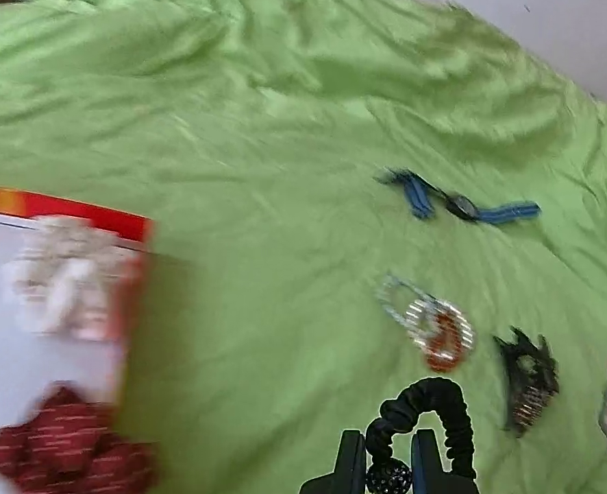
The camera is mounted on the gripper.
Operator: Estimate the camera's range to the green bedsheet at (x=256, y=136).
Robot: 44 centimeters
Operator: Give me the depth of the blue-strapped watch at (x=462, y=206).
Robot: 49 centimeters
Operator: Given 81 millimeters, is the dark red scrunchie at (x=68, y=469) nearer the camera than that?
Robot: nope
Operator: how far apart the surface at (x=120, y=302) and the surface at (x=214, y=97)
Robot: 32 centimeters
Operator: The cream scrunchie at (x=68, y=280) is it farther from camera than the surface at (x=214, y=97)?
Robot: nope
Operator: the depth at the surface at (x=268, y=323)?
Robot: 28 centimeters
